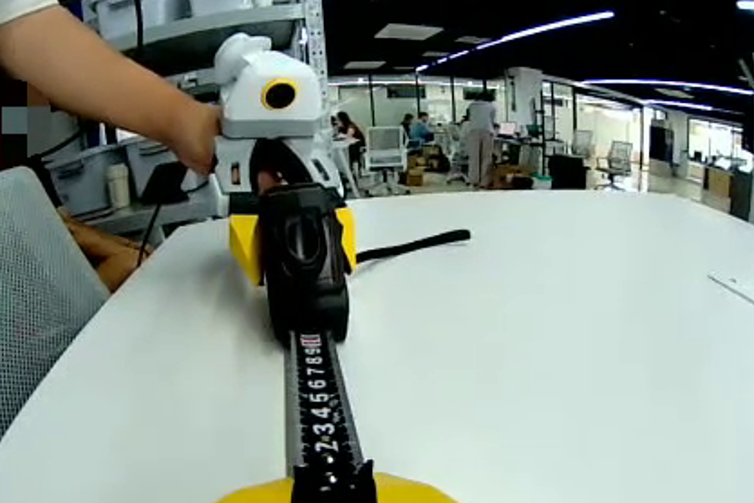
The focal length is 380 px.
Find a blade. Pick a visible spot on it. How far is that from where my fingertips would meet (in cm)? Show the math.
Where the fingertips would meet: at (348, 471), depth ≈ 12.5 cm
Blade: at (320, 424), depth ≈ 14.1 cm
Forward = object depth - fingertip depth = 14.1 - 12.5 = 1.6 cm
Right of the fingertips ≈ -1.0 cm
Down from the fingertips ≈ -1.3 cm
Total distance = sqrt(forward^2 + right^2 + down^2) = sqrt(1.6^2 + (-1.0)^2 + (-1.3)^2) = 2.3 cm
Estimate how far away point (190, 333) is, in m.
0.240
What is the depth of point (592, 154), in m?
4.327
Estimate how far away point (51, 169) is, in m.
1.086
